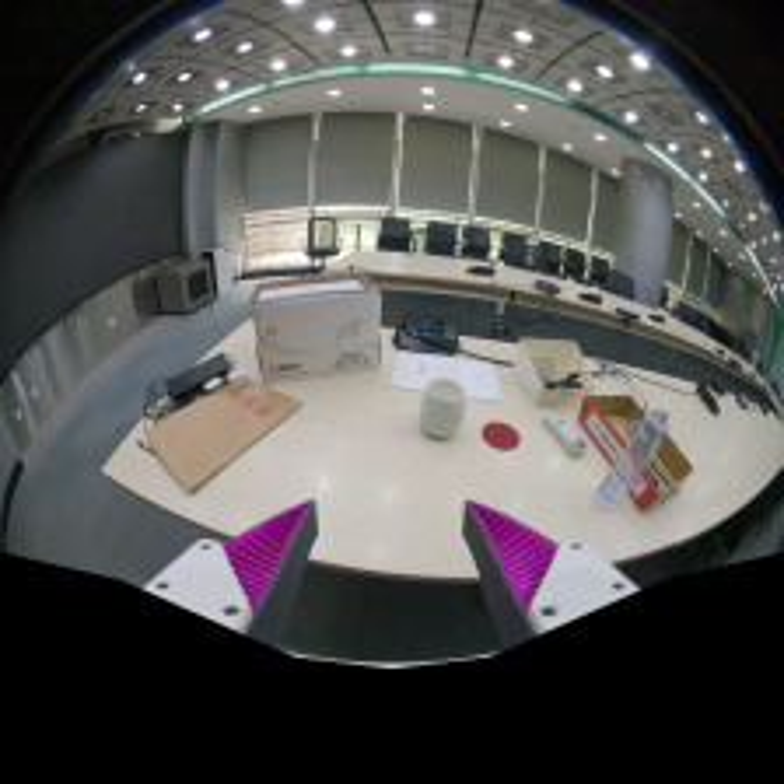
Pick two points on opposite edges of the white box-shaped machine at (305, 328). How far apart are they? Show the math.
Physical size ≈ 30.3 cm
Endpoints: (257, 335), (379, 319)
Apparent size = √((379 − 257)² + (335 − 319)²) = 123 px
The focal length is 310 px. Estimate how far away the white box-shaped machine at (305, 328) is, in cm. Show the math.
Distance = focal length × physical size / apparent size = 310 × 30.3 / 123 = 76.4 cm
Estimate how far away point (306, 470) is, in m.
0.537
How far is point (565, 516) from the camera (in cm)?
46.5
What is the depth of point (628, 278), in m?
2.745
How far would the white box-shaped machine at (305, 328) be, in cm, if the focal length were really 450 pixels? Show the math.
Distance = focal length × physical size / apparent size = 450 × 30.3 / 123 = 110.9 cm
